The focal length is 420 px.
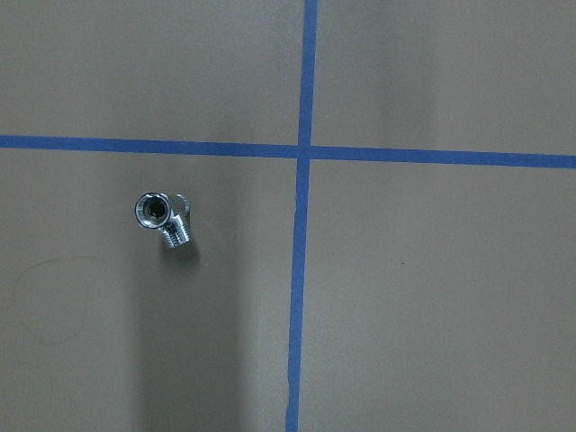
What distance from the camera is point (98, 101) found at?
325mm

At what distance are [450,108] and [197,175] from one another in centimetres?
20.3

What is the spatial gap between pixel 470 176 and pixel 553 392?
7.37 inches

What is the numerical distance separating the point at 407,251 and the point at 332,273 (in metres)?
0.061

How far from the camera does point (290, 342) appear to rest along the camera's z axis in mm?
333

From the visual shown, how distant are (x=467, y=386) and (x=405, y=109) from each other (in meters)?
0.226

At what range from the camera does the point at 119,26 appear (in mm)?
321

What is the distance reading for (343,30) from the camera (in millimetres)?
318

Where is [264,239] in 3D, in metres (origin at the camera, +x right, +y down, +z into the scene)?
(-0.019, 0.020, 0.329)

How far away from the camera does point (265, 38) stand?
0.320 m

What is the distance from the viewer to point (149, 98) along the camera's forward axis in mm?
324

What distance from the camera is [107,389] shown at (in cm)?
33.8

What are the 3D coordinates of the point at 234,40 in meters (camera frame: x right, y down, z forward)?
(-0.041, -0.135, 0.320)

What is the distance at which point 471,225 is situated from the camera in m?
0.325

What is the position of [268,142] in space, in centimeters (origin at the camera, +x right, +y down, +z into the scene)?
(-1.5, -5.6, 32.4)

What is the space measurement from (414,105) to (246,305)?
0.671 ft

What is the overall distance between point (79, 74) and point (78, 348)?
219 millimetres

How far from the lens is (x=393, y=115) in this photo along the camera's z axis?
1.054 ft
